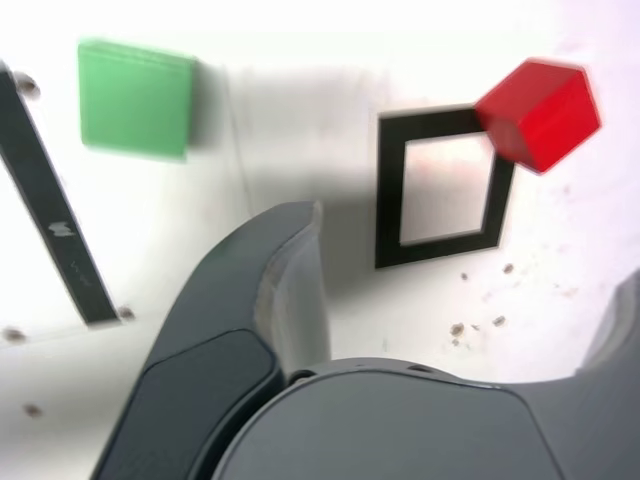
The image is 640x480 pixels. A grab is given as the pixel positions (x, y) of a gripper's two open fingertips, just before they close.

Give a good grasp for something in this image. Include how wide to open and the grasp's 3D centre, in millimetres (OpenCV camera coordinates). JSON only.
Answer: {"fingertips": [[471, 176], [590, 63]], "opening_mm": 87, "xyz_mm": [124, -69, 228]}

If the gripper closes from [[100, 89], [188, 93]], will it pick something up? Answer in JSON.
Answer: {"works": false, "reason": "too_narrow"}

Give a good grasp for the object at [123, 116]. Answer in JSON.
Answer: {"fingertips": [[65, 79], [218, 102]]}

